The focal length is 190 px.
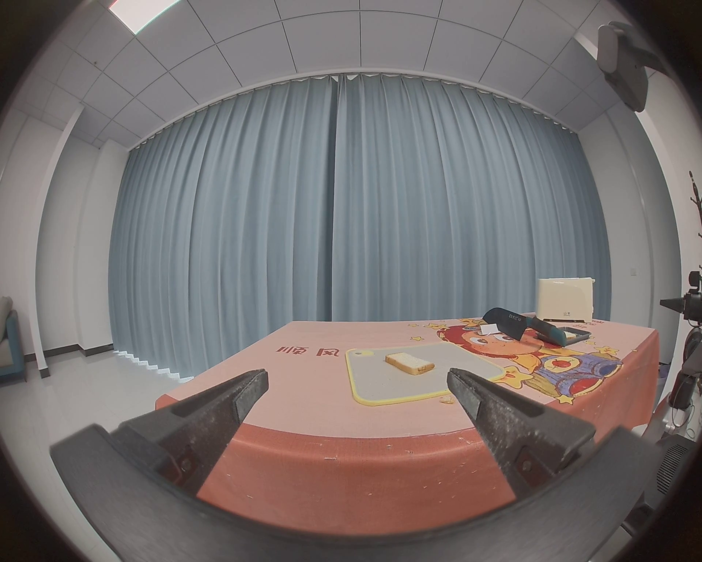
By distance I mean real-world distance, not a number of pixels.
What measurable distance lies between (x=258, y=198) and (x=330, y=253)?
71.4cm

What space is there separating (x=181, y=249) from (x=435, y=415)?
77.03 inches

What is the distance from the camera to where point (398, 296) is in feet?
3.95

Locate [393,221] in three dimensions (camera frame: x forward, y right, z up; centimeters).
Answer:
(121.3, 28.4, 39.1)

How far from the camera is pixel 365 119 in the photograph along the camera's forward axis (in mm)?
1215

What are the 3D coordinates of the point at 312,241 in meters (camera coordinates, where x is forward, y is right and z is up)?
(1.221, -0.247, 0.260)

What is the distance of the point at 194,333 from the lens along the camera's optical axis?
129.3 centimetres

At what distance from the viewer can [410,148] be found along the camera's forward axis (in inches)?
47.96

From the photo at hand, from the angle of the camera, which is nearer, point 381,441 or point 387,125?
point 381,441

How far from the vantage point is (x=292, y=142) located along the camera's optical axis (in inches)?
49.25

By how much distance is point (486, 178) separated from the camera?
118.7 centimetres

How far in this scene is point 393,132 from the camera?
48.06 inches

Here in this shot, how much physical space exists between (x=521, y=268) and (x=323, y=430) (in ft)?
5.64

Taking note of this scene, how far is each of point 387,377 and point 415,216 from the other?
1.16 m

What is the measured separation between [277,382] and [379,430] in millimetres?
176

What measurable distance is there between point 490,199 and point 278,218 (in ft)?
5.24

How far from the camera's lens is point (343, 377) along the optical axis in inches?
11.48

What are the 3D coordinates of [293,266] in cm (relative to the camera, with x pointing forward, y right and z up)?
(123.6, -37.7, 9.9)

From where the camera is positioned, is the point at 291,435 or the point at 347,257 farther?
the point at 347,257

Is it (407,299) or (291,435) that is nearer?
(291,435)

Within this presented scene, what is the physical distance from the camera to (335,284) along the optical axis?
1.19 metres
